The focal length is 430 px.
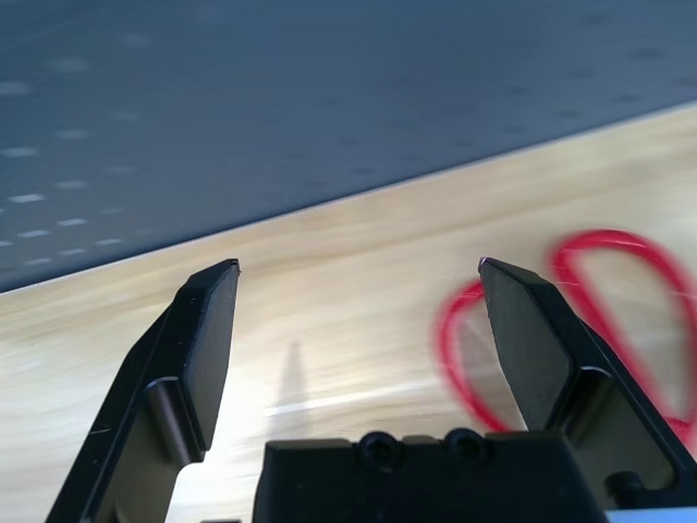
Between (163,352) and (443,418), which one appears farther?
(443,418)

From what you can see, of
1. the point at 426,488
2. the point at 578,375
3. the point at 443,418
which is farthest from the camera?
the point at 443,418

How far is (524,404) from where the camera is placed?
0.101 meters

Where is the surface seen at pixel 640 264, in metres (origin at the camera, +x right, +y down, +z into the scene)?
(0.132, -0.001, 0.191)

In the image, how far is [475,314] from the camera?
0.655ft

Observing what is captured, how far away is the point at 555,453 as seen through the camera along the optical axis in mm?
60

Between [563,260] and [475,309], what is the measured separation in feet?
0.155

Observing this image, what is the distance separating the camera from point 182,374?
0.078 metres

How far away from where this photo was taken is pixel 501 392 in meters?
0.186

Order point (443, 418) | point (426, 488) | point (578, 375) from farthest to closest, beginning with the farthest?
point (443, 418) > point (578, 375) > point (426, 488)

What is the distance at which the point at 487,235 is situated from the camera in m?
0.214

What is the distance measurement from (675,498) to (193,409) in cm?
8.0

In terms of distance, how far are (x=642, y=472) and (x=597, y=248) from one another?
148 millimetres

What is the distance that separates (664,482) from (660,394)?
0.135 metres

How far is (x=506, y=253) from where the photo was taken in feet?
0.682

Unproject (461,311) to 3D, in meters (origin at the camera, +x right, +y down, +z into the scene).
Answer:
(0.054, 0.022, 0.202)

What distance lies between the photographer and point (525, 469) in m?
0.058

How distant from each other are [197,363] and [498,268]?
83 millimetres

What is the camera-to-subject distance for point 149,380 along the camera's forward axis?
0.076 m

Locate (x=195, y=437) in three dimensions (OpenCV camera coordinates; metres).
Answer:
(-0.031, 0.035, 0.088)

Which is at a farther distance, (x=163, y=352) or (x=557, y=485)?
(x=163, y=352)

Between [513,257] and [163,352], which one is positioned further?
[513,257]

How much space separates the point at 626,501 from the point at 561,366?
2.7 cm
